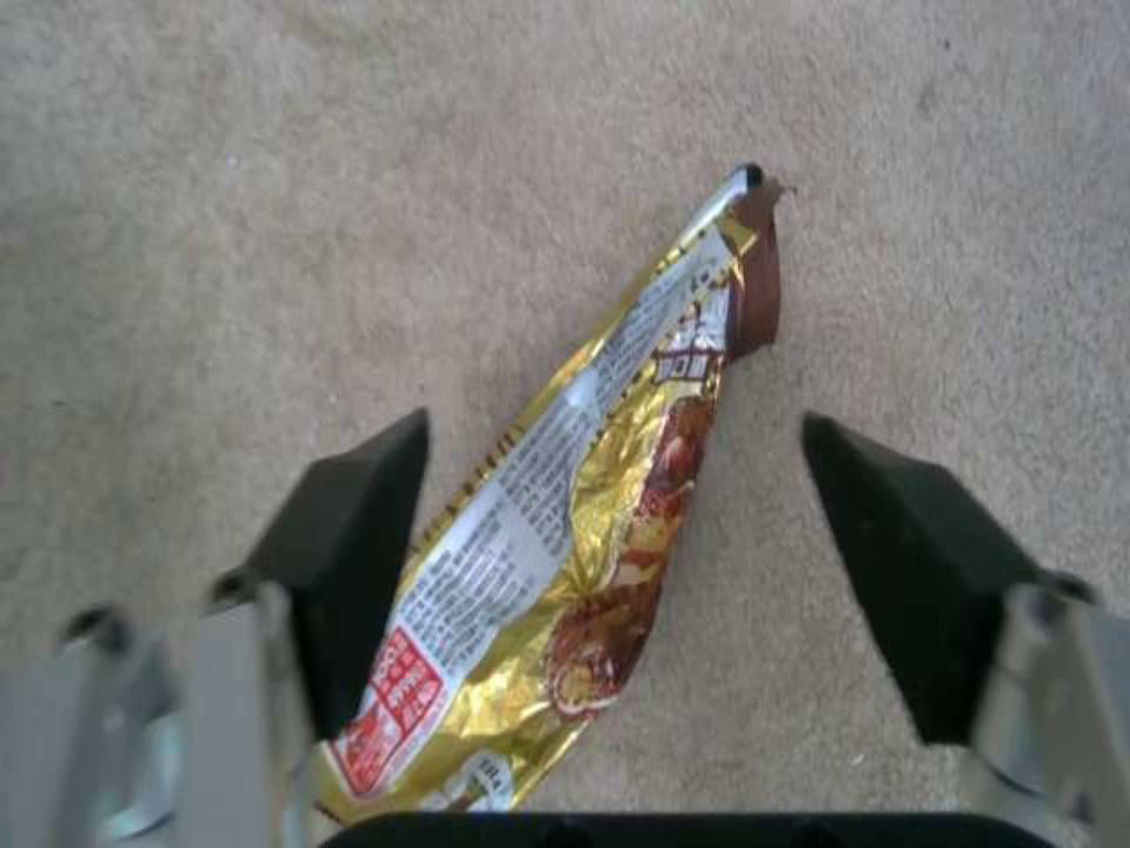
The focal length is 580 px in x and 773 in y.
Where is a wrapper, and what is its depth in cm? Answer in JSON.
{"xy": [565, 531], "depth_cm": 18.8}
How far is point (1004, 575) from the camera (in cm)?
8.6
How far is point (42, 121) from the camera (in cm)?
22.6
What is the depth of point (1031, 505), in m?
0.207
